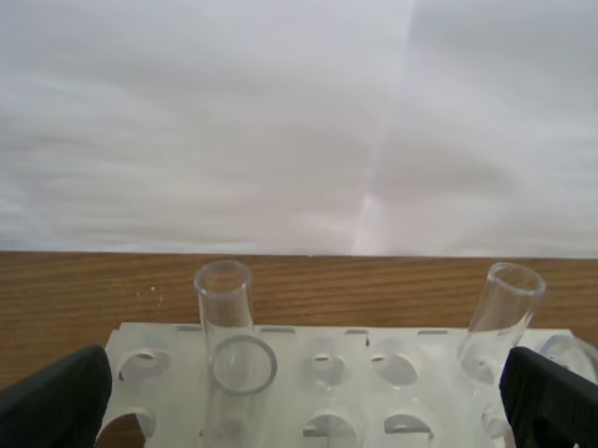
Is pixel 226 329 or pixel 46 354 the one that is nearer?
pixel 226 329

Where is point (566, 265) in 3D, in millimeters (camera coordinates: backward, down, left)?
(-345, 36, -231)

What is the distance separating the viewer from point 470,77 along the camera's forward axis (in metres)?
0.254

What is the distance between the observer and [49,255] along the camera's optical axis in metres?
0.309

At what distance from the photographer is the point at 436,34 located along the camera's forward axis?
237mm

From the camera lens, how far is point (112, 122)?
0.256m

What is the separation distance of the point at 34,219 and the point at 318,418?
10.53 inches

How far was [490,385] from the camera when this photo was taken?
0.142m

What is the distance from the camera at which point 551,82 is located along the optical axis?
258 mm

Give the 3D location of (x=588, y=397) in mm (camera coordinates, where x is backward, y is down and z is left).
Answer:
(-67, 30, -49)

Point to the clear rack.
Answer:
(343, 375)

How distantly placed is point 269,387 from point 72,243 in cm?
24.3

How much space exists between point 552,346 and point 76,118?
0.283 meters

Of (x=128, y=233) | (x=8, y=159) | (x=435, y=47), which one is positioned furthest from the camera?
(x=128, y=233)

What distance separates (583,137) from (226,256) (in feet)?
0.913

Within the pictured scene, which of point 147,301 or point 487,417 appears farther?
point 147,301

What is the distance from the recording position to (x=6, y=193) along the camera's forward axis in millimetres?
282

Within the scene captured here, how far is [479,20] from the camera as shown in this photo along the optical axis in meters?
0.234
